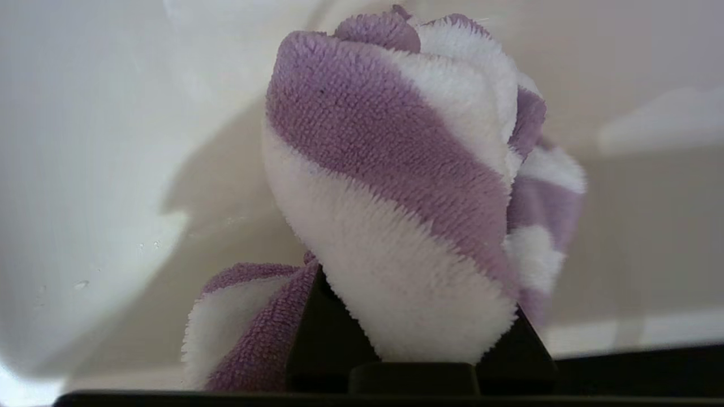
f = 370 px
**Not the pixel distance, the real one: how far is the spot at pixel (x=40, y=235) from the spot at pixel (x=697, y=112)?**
about 40.6 centimeters

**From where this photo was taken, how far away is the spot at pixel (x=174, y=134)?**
about 22.5 centimeters

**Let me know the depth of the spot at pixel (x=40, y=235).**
about 22.0 centimeters

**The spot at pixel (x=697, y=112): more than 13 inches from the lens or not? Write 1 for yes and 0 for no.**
0

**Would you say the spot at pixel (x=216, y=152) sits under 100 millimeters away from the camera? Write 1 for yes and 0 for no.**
0

